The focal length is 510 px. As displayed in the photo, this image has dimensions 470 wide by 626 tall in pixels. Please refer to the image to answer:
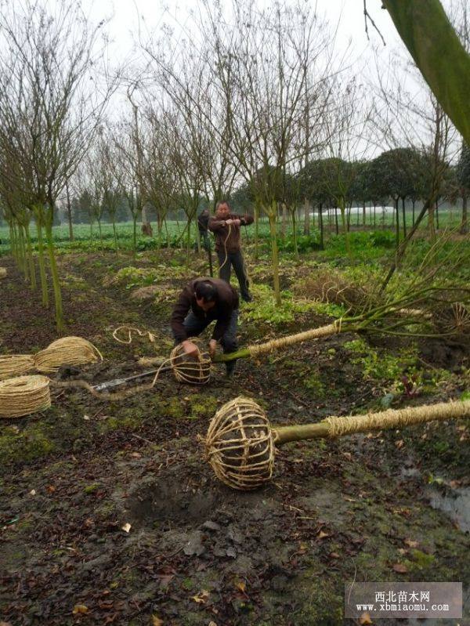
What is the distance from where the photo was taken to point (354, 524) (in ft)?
10.6

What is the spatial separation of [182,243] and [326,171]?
8796 millimetres

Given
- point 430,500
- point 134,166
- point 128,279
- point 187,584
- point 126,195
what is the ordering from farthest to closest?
point 126,195, point 134,166, point 128,279, point 430,500, point 187,584

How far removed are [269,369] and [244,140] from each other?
3956 mm

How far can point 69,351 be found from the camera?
6125 mm

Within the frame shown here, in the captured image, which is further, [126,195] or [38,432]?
[126,195]

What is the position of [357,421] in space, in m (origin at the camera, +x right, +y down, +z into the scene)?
(0.85, 0.76, 3.53)

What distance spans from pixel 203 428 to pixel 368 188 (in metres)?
19.6

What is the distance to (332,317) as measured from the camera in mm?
7844

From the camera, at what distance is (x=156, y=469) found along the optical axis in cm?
384

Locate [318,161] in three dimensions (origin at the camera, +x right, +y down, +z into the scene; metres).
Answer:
(2.75, -4.98, 16.67)

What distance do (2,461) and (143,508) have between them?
1352 millimetres

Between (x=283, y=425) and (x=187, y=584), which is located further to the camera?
(x=283, y=425)

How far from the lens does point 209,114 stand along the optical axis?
10.2 metres

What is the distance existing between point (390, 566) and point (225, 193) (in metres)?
10.7

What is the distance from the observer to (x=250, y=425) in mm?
3393

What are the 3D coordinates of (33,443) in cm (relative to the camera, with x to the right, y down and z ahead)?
(-171, 111, 430)

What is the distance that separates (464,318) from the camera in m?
5.98

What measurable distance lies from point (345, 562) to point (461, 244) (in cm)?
386

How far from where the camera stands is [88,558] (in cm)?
294

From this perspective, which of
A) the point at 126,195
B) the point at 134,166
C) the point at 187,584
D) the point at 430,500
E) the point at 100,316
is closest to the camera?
the point at 187,584

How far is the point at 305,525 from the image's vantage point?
319 cm

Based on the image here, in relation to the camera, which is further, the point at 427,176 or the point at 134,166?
the point at 134,166
